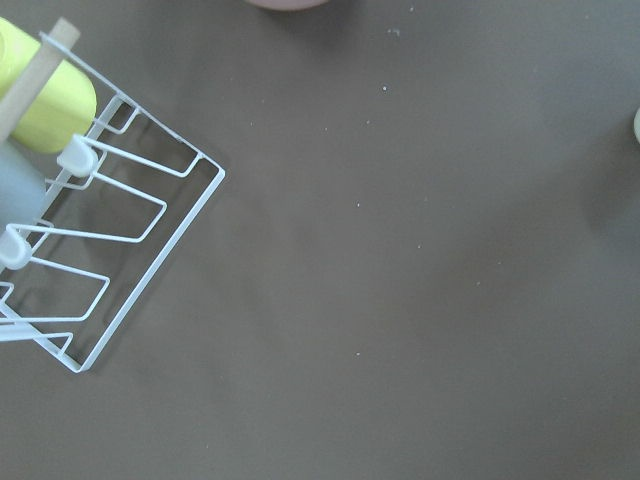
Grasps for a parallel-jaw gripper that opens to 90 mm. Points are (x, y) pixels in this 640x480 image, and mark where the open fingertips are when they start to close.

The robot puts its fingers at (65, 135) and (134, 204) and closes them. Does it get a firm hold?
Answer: Yes

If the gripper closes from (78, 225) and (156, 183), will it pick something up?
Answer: No

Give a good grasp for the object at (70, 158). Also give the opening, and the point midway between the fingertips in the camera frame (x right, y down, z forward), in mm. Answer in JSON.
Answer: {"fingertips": [[65, 186], [129, 138]], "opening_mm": 54, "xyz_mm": [-149, -54, 311]}

